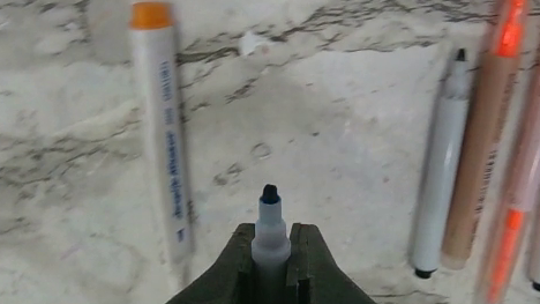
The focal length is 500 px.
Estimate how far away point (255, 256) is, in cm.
11.2
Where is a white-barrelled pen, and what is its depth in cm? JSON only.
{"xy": [452, 99], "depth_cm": 16.5}
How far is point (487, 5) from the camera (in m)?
0.160
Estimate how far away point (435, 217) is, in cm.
18.3
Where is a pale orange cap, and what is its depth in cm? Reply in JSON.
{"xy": [150, 12], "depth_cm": 14.8}
